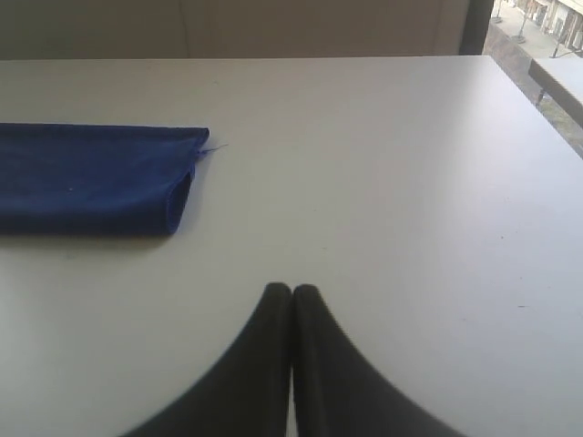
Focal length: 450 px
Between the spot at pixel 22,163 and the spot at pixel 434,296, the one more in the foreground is the spot at pixel 434,296.
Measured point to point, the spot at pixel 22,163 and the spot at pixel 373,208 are 13in apart.
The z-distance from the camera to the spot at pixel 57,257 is 14in.
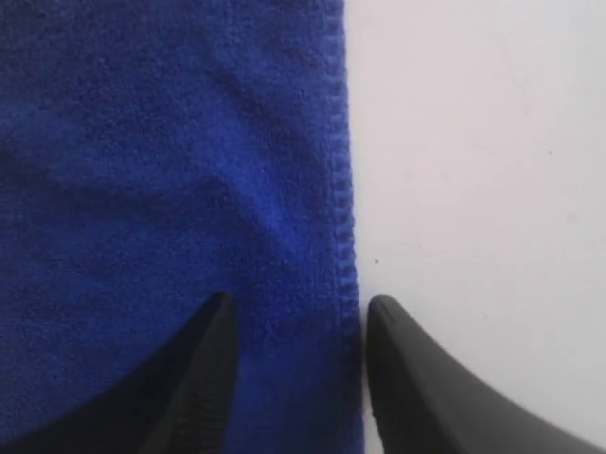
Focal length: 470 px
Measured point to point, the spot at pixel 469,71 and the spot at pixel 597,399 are 3in apart.
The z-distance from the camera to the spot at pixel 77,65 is 5in.
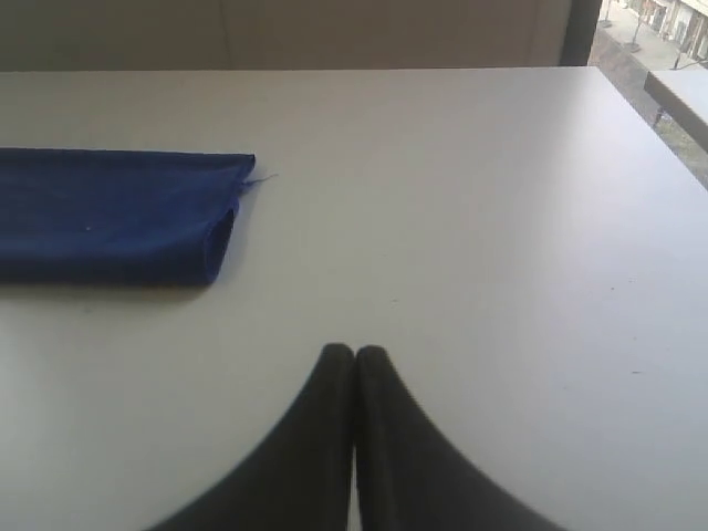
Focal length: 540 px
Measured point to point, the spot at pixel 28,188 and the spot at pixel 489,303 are 15in apart.
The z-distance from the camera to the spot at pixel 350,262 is 15in.
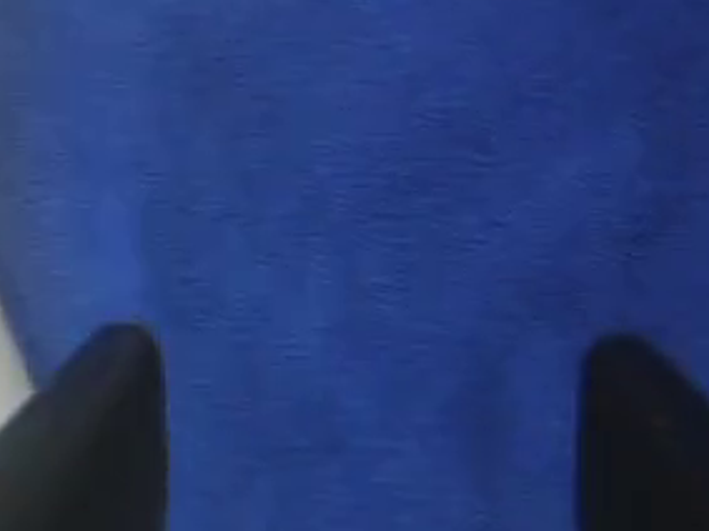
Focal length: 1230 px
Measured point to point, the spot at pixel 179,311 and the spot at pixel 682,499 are 5in apart.
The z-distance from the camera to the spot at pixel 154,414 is 4in.
